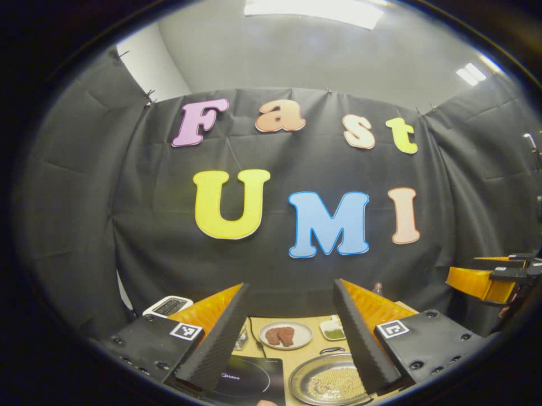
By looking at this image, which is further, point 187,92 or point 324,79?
point 187,92

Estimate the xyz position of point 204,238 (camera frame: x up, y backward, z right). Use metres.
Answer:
(-0.190, -0.802, -0.321)

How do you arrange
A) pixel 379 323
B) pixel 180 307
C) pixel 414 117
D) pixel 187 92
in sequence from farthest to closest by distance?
pixel 187 92
pixel 414 117
pixel 180 307
pixel 379 323

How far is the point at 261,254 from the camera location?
78.6 centimetres

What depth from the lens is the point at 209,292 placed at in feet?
2.476

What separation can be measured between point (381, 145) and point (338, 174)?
1.118 ft

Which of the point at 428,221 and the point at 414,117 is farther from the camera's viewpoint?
the point at 414,117

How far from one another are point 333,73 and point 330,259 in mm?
2271

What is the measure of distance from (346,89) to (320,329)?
2.666 m

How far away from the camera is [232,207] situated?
2.664 ft

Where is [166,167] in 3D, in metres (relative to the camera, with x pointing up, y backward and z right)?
(0.219, -0.853, -0.573)

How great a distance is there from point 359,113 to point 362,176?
456mm

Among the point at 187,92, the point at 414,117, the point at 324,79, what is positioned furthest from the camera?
the point at 187,92

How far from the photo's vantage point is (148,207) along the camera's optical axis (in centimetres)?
80.5

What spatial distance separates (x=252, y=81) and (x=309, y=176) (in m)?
2.062

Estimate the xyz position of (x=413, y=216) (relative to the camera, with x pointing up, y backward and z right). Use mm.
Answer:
(-79, -730, 745)

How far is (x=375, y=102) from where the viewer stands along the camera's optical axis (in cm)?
84.9

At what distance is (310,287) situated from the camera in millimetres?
750

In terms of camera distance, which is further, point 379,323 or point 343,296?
point 343,296

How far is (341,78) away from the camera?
5.177 ft

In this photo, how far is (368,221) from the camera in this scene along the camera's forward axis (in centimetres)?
75.6

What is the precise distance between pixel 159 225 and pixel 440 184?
161.3 centimetres

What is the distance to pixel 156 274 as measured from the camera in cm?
74.6
